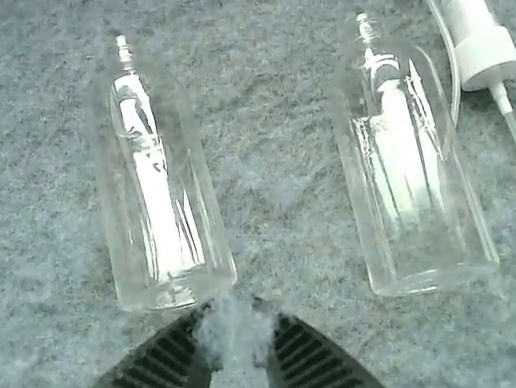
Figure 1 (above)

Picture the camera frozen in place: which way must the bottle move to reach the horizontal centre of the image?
left
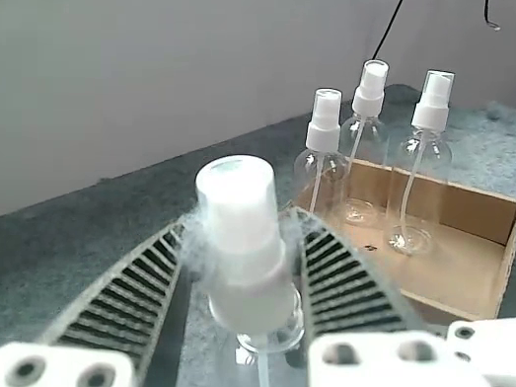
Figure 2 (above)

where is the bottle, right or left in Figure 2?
right
